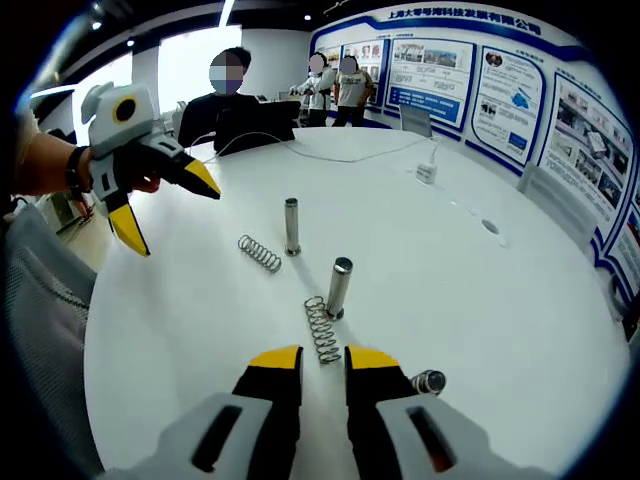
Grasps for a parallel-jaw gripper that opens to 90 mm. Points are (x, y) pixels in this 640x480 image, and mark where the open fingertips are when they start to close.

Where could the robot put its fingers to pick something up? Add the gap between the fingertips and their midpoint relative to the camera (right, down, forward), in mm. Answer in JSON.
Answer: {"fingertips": [[322, 284], [352, 305]], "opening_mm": 26, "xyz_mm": [8, 32, 142]}

